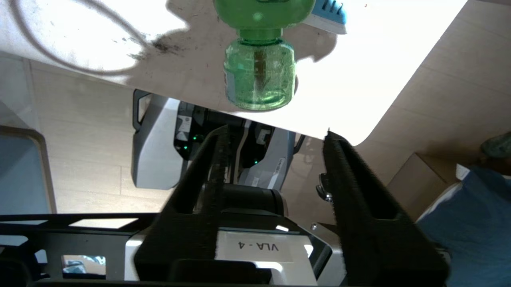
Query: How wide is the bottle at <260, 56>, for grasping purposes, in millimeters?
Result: 41 mm.
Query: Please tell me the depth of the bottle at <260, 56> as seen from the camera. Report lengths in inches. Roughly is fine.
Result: 5 in.
